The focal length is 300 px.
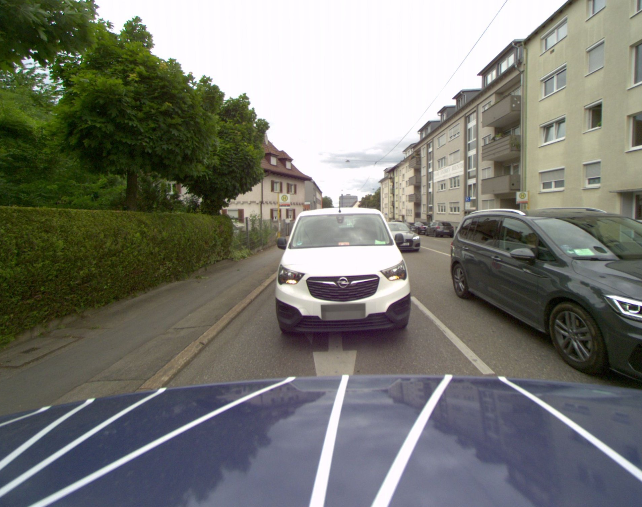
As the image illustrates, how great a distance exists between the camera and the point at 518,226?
13.2ft

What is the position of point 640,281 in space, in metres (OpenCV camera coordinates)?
(3.03, 0.26, 2.68)

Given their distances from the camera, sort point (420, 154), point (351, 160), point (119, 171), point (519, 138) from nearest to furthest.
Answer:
point (119, 171) → point (519, 138) → point (351, 160) → point (420, 154)

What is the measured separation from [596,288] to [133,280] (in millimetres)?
6751

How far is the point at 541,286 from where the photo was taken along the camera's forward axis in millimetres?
3236

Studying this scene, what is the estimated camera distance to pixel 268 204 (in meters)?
30.5

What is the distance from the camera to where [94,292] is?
199 inches

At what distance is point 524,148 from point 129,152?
22833mm

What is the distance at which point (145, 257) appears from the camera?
20.0 ft

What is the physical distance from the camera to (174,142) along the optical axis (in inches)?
232

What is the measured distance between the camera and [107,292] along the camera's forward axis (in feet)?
17.3

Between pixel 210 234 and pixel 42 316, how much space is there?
516 centimetres

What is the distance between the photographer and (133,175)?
5739 millimetres

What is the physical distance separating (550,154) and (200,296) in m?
20.3

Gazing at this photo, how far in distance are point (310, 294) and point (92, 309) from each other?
3695 mm

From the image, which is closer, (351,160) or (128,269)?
(128,269)

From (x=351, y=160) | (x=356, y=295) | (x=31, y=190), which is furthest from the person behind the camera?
(x=351, y=160)

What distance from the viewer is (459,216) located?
102 feet

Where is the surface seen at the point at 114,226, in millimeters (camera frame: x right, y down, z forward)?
(-3477, -484, 5491)

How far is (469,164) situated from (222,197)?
26657 millimetres

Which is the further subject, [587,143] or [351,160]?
[351,160]

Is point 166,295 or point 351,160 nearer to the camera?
point 166,295

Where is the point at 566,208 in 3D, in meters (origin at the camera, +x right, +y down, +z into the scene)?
(13.84, -2.51, 15.85)
